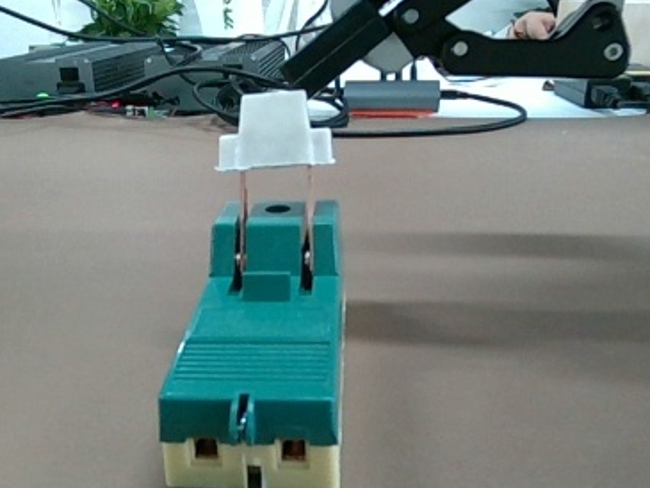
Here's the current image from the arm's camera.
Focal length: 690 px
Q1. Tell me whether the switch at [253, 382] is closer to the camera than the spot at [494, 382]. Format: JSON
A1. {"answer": true}

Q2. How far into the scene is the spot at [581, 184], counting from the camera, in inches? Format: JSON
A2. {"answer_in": 18}

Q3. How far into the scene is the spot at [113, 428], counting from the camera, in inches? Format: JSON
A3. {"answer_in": 8}

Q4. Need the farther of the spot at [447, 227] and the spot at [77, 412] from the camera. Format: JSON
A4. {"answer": "spot at [447, 227]"}

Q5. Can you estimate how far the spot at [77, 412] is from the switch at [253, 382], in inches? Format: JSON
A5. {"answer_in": 3}

